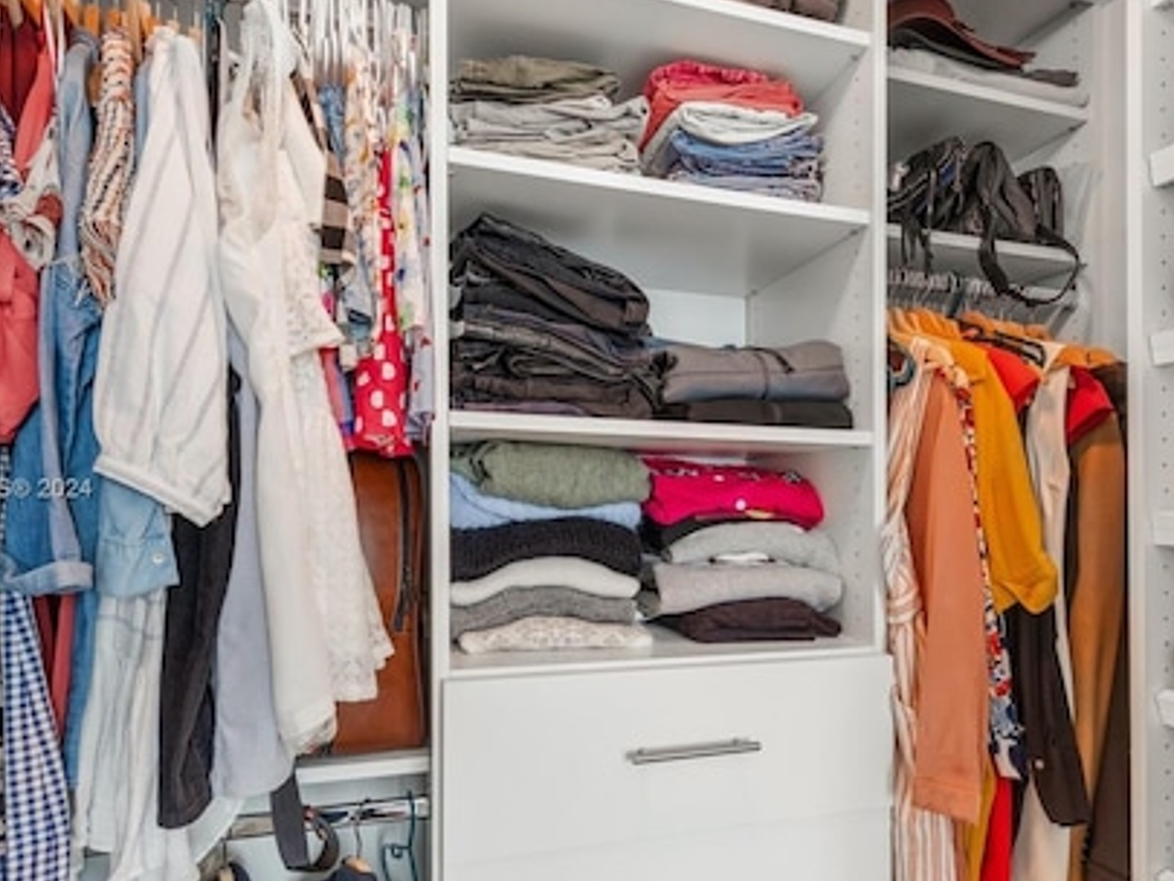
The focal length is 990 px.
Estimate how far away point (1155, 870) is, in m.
0.97
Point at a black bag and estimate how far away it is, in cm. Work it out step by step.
Pixel: (981, 210)
Edges: (897, 172), (1079, 253)
Apparent span = sqrt((1079 - 897)^2 + (253 - 172)^2) = 199 px
Real span: about 24.5 cm
Depth = focal length * real span / apparent span = 990 * 24.5 / 199 = 121.9 cm
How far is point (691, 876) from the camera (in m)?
0.92
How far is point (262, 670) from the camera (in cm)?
77.6
